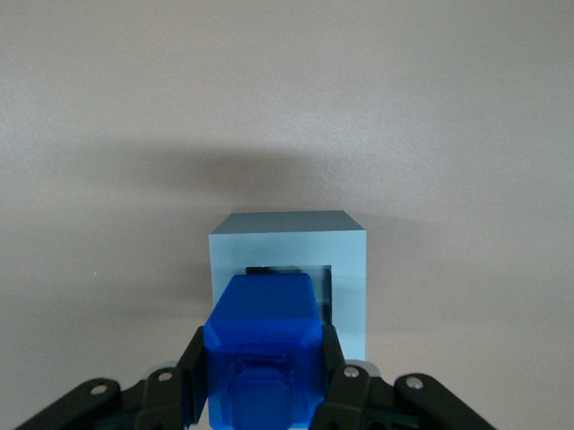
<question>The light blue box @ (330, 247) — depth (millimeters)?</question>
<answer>approx. 194mm</answer>
